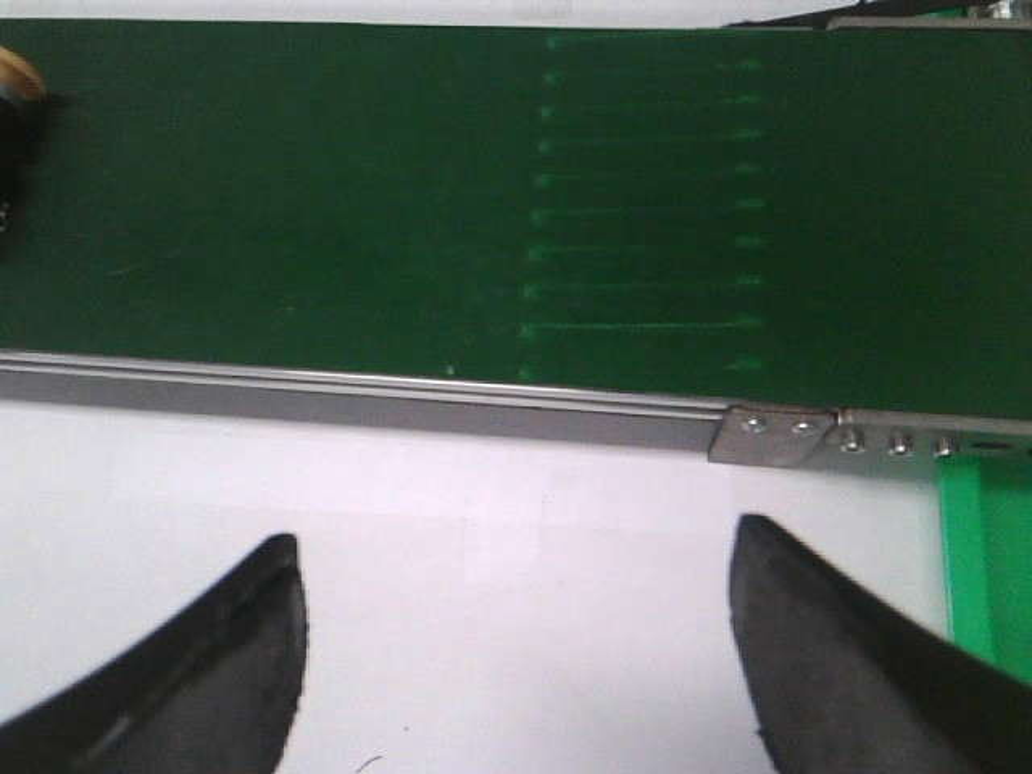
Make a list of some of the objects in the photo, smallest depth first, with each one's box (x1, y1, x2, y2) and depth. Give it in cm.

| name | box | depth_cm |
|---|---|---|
| green rectangular board | [0, 21, 1032, 418] | 27.6 |
| green plastic strip | [938, 458, 1032, 682] | 30.2 |

